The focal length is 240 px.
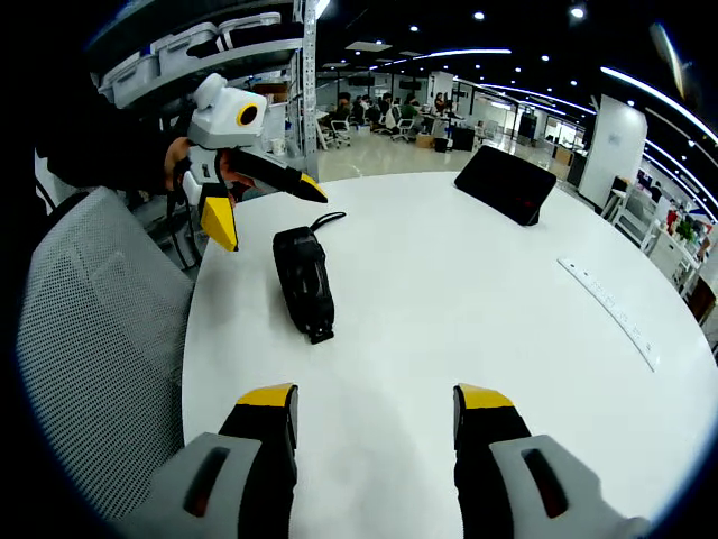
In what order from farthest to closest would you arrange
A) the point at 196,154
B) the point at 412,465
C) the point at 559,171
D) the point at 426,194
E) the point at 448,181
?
the point at 559,171
the point at 448,181
the point at 426,194
the point at 196,154
the point at 412,465

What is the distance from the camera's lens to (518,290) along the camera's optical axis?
283mm

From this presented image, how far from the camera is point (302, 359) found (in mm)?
211

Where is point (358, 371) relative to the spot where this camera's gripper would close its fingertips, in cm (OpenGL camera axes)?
(-1.3, -2.5, -7.9)

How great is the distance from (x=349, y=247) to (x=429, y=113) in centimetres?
511.7

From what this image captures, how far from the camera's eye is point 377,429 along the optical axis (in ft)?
0.54

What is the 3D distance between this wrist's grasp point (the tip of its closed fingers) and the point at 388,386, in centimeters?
7.7

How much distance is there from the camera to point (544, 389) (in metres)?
0.17

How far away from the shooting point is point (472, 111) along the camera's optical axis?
4239mm

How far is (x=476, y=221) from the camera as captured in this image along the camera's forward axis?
420mm

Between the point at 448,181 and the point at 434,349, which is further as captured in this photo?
the point at 448,181

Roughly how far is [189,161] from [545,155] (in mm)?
6324

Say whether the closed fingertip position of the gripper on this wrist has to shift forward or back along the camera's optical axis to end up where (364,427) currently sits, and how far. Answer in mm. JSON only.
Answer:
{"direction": "forward", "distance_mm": 39}

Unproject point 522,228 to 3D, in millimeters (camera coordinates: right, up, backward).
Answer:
(321, 99, -415)

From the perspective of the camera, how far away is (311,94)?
73.7cm

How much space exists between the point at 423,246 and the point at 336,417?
265 mm

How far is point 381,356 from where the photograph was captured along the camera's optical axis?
0.709ft

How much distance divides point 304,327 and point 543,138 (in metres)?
6.74

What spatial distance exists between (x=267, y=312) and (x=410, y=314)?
16.0 centimetres

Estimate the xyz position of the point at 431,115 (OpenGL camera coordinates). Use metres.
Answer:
(1.295, 3.313, -3.970)

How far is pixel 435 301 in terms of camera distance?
26.9 centimetres

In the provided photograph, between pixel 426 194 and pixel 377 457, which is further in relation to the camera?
pixel 426 194

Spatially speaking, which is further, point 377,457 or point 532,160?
point 532,160

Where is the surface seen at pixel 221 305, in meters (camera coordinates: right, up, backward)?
(-0.184, -0.038, -0.255)

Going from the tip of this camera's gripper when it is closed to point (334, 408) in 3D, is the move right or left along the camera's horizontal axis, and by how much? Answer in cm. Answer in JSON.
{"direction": "left", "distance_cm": 3.2}

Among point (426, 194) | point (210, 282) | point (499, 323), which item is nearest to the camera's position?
point (499, 323)

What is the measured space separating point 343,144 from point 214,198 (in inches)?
176.77
